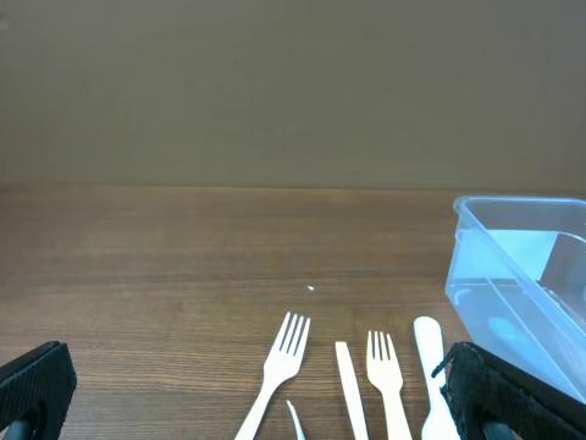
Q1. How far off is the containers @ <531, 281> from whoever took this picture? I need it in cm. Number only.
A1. 27.2

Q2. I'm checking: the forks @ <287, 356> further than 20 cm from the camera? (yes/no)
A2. Yes.

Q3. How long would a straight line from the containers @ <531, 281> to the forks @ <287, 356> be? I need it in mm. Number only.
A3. 184

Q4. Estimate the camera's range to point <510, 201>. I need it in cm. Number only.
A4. 38.7

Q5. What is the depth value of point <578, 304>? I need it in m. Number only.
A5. 0.405

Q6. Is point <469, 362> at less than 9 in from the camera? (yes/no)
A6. Yes.

